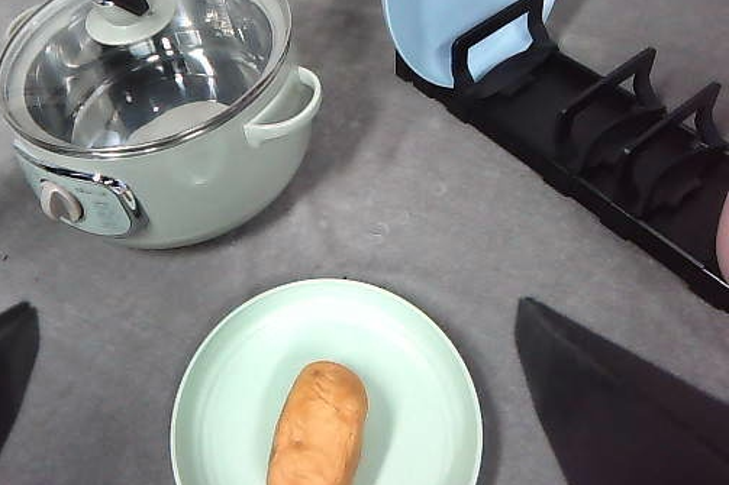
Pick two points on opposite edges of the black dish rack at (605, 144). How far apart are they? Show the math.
True size ≈ 13.2 cm
Opposite edges: (557, 190), (654, 56)
Apparent size = sqrt((654 - 557)^2 + (190 - 56)^2) = 165 px
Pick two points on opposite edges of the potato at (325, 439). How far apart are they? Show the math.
True size ≈ 5.1 cm
Opposite edges: (276, 430), (360, 446)
Apparent size = sqrt((360 - 276)^2 + (446 - 430)^2) = 86 px
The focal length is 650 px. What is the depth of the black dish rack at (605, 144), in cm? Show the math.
Distance from the camera = focal length * true size / apparent size = 650 * 13.2 / 165 = 52.0 cm
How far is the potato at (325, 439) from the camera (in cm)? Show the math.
Distance from the camera = focal length * true size / apparent size = 650 * 5.1 / 86 = 38.5 cm
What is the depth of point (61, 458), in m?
0.460
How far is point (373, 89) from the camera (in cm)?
64.8
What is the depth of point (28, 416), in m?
0.482
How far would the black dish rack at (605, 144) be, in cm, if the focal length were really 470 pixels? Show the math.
Distance from the camera = focal length * true size / apparent size = 470 * 13.2 / 165 = 37.6 cm
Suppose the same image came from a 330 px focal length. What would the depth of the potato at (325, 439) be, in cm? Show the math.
Distance from the camera = focal length * true size / apparent size = 330 * 5.1 / 86 = 19.6 cm
